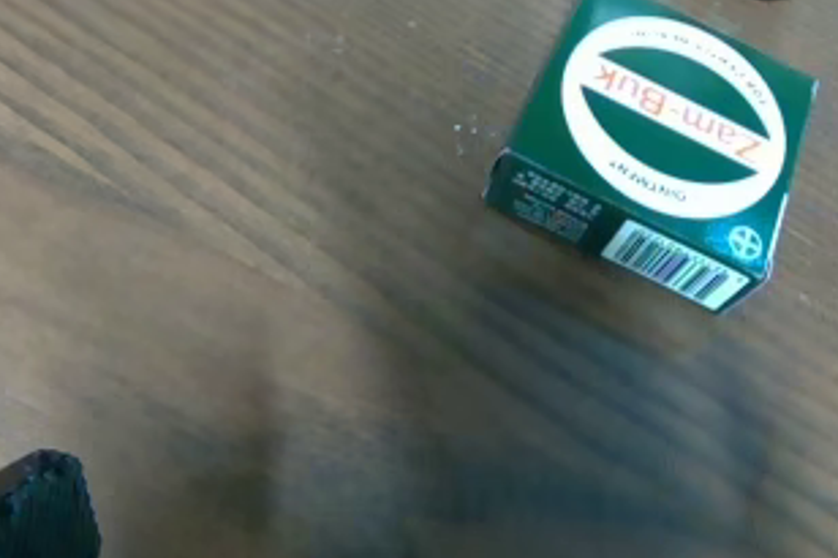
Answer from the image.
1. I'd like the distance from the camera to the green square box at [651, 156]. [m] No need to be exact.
0.20 m
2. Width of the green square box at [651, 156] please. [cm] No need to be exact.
6 cm
